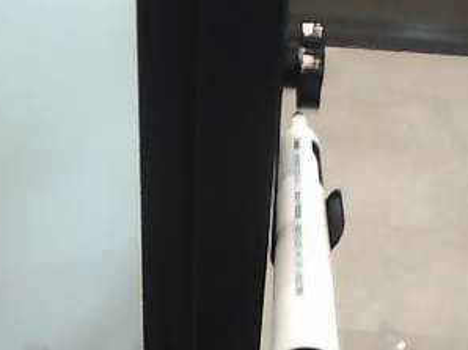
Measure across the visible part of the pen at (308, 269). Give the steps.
Actual size ≈ 1.4 cm
Opposite edges: (274, 269), (330, 269)
Apparent size = 330 − 274 = 56 px
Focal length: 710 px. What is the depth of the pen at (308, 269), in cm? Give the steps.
Depth = focal length × actual size ÷ apparent size = 710 × 1.4 ÷ 56 = 17.7 cm
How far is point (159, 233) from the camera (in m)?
0.20
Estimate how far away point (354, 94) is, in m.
2.03
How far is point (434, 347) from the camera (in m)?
1.23
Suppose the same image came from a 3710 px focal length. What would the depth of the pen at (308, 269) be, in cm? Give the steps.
Depth = focal length × actual size ÷ apparent size = 3710 × 1.4 ÷ 56 = 92.8 cm
